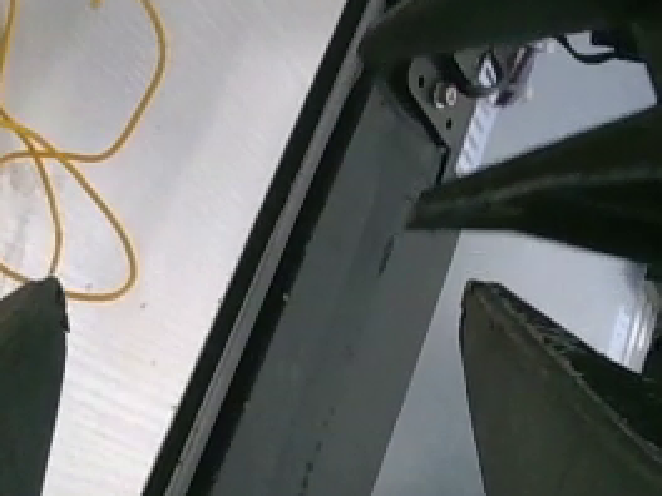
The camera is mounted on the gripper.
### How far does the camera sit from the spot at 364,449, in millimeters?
497

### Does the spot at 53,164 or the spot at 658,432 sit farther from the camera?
spot at 53,164

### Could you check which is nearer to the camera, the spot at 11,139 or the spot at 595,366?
spot at 595,366

